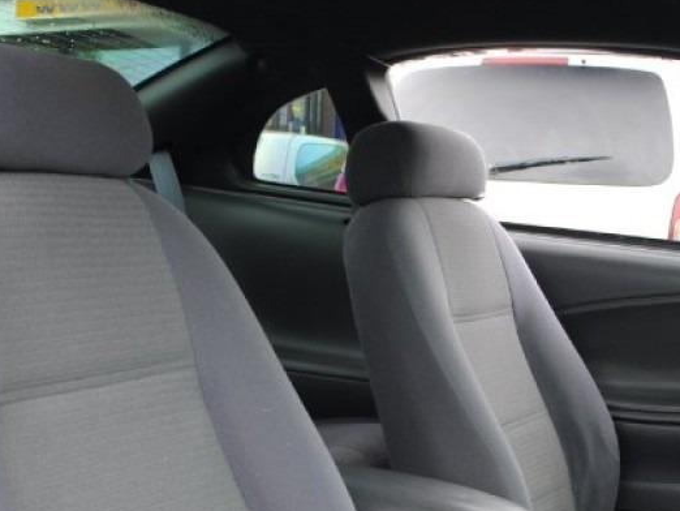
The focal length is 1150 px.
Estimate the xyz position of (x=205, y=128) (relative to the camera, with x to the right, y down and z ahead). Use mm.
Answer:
(-379, -355, 3275)

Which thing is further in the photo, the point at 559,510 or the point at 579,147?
the point at 579,147

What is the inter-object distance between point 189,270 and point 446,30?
1.57 meters

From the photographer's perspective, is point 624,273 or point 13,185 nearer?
point 13,185

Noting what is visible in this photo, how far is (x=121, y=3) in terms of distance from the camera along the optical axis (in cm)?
277

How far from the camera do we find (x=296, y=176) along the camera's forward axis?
330cm

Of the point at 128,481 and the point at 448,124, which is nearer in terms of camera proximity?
the point at 128,481

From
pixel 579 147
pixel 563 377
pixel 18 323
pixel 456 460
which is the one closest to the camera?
pixel 18 323

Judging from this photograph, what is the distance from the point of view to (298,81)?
314cm

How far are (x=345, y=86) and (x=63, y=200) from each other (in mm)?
1800

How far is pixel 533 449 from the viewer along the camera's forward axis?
7.42ft

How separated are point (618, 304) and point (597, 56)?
2.04 ft

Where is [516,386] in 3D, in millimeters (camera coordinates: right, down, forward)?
(358, 265, 2306)

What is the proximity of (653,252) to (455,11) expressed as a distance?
2.52ft

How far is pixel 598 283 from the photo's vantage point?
2.84 meters

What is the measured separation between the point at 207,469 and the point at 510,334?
1.07 m

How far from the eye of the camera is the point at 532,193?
3108mm

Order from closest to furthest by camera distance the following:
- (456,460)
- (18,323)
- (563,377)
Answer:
1. (18,323)
2. (456,460)
3. (563,377)

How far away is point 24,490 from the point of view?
118cm

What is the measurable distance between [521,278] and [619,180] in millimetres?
734

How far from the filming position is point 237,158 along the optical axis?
3345 millimetres

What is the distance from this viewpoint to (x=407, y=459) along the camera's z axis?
205 centimetres

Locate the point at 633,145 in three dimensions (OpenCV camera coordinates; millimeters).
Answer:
(783, -292, 3067)
